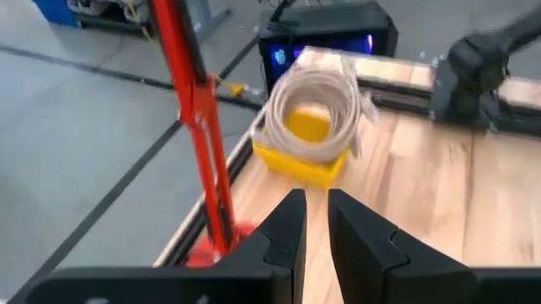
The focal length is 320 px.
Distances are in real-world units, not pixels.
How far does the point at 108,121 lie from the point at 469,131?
2132mm

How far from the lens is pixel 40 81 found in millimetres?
2596

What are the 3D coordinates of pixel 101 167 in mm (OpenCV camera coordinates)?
(-963, 91, 1887)

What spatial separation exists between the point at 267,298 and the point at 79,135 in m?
2.400

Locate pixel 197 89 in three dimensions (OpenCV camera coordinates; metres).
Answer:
(-0.063, -0.055, 0.284)

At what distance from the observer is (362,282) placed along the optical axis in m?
0.072

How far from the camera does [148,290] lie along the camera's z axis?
37 millimetres

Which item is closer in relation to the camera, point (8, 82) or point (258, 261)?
point (258, 261)

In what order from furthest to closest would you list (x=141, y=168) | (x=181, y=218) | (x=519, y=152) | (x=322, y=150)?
(x=141, y=168) → (x=181, y=218) → (x=519, y=152) → (x=322, y=150)

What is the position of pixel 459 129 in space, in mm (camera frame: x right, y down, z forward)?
(373, -45, 611)

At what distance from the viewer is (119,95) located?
2346 millimetres

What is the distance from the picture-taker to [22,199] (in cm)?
180.3

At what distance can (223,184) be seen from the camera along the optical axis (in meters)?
0.385

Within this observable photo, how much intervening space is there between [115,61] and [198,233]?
256.9cm

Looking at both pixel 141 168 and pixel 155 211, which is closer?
pixel 155 211

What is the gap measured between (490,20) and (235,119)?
2.143 metres

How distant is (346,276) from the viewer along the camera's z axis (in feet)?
0.276

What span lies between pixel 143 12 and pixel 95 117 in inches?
39.75

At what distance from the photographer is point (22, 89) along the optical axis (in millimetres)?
2548

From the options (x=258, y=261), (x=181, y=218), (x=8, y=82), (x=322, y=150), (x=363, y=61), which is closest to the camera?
(x=258, y=261)

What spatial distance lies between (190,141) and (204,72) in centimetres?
170.4

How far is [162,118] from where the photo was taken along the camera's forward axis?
6.930 feet
